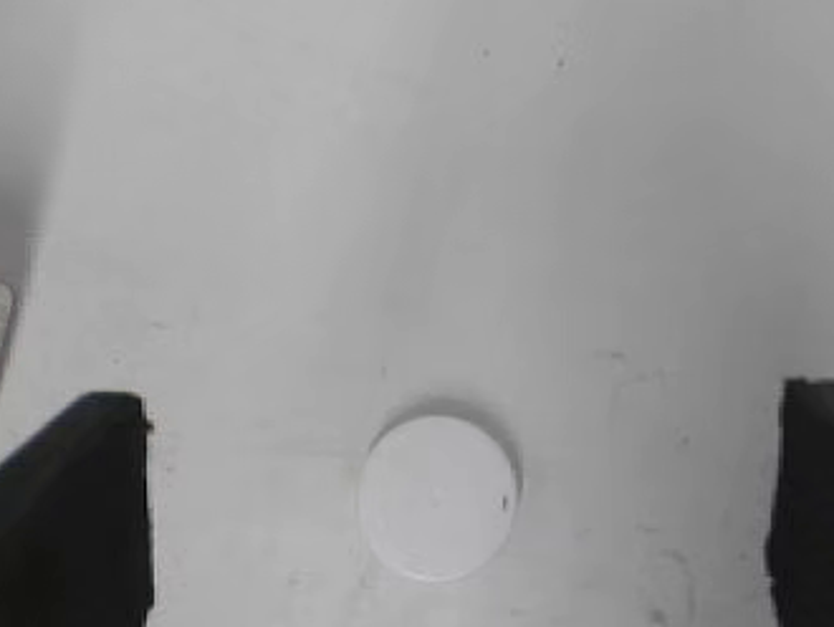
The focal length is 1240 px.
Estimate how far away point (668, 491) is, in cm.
30.7
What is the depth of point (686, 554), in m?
0.304
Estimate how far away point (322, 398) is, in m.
0.311
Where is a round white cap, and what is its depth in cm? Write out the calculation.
Position in the image: (438, 491)
Edges: (438, 415), (438, 580)
Apparent size = 580 - 415 = 165 px
Actual size ≈ 3.9 cm
Distance from the camera = focal length · actual size / apparent size = 1240 · 3.9 / 165 = 29.3 cm
